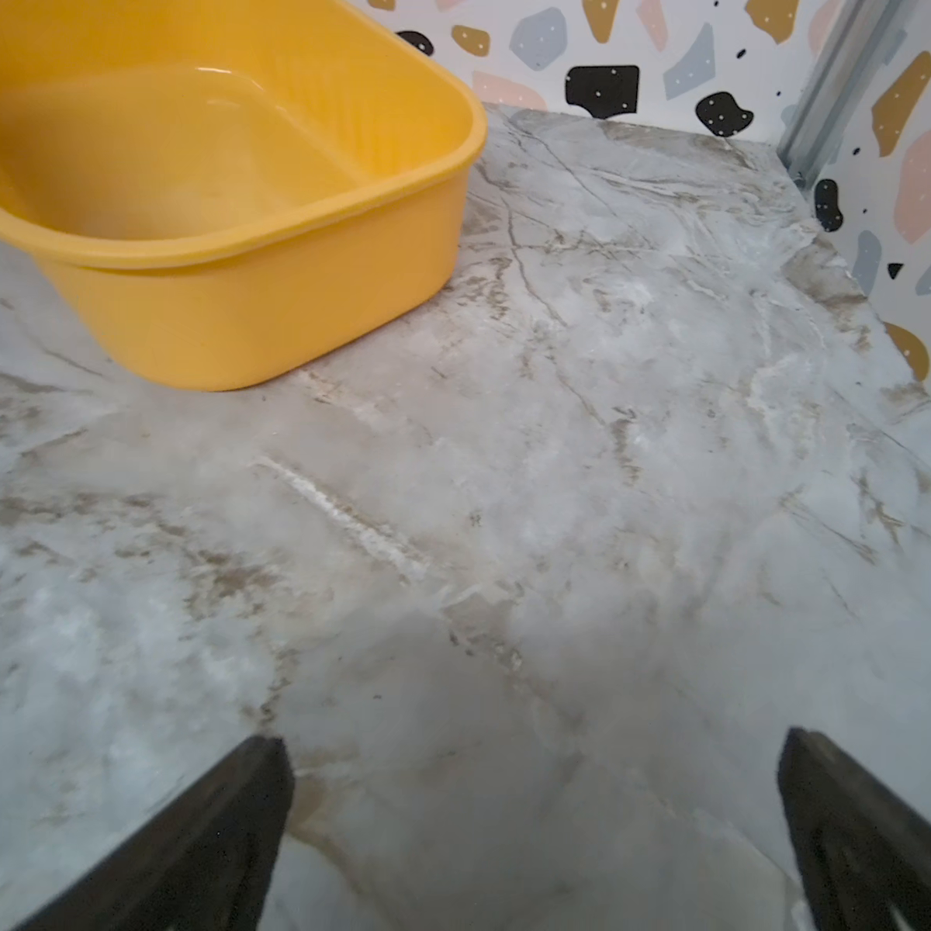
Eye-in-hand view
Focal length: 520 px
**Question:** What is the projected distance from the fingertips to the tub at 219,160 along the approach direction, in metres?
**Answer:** 0.24

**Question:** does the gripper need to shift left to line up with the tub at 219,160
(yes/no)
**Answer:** Yes

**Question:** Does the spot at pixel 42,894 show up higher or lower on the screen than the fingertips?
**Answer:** Lower

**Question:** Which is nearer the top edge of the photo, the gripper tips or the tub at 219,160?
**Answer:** The tub at 219,160

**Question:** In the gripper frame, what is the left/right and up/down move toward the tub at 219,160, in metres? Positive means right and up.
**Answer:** [-0.16, 0.10]

